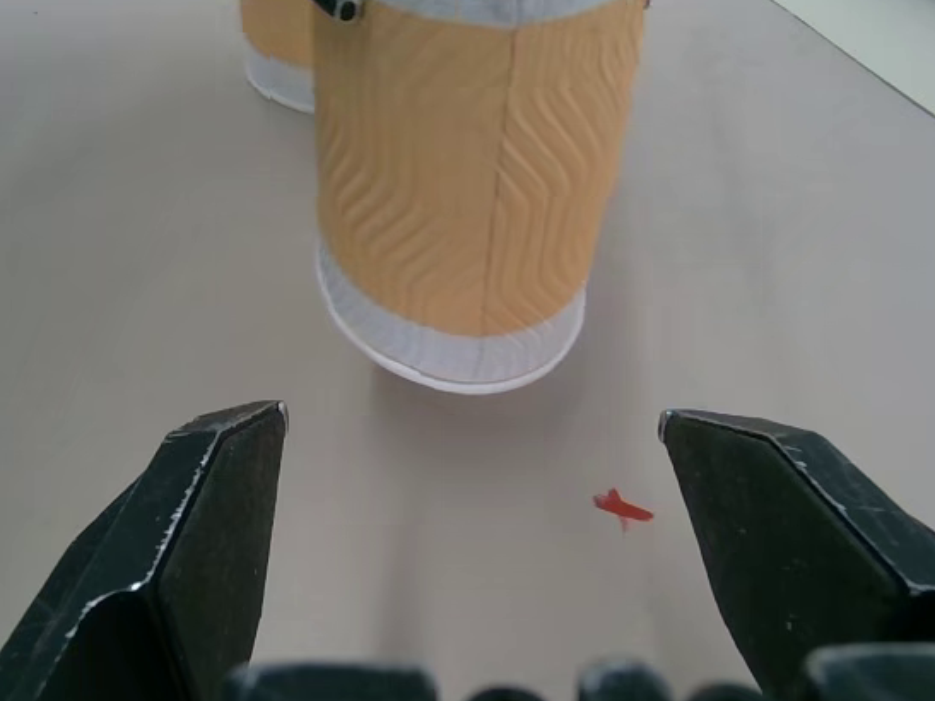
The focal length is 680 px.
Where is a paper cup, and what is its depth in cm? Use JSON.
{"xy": [474, 98], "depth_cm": 12.3}
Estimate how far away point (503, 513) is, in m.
0.185
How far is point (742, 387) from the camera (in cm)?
21.5
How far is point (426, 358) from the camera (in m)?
0.168
